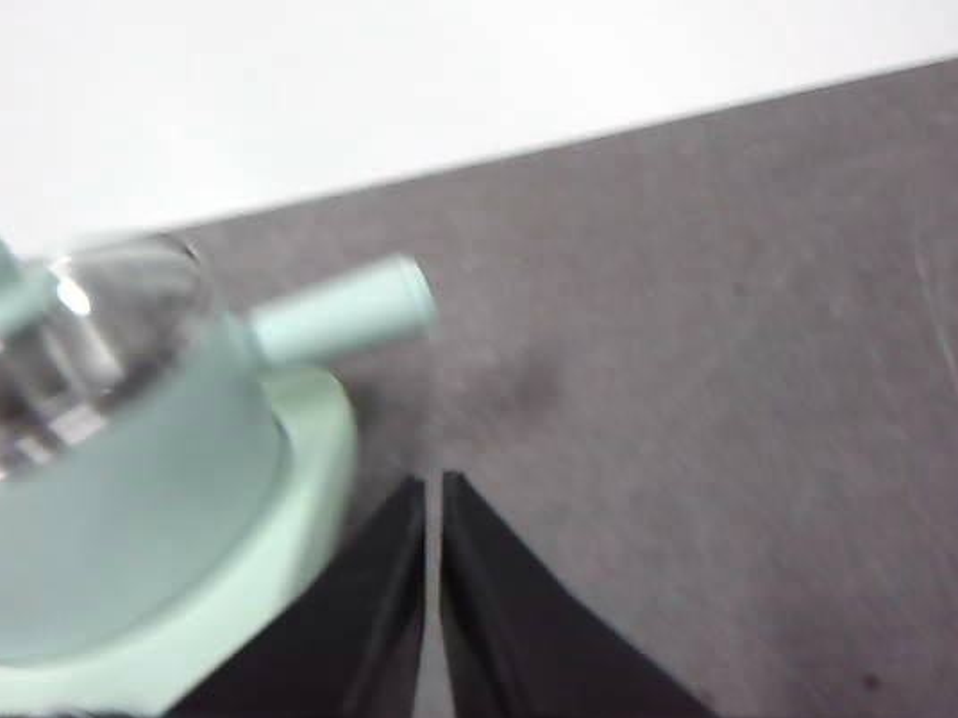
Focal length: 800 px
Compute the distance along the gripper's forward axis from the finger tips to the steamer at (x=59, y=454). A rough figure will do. For the fingertips to be even with the steamer at (x=59, y=454), the arm must advance 5 inches.
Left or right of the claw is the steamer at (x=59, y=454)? Measured against the claw, the steamer at (x=59, y=454) lies left.
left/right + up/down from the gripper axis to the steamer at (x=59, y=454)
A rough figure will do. The sideways and vertical offset from the gripper's axis to the steamer at (x=59, y=454) is 5 inches left and 3 inches down.
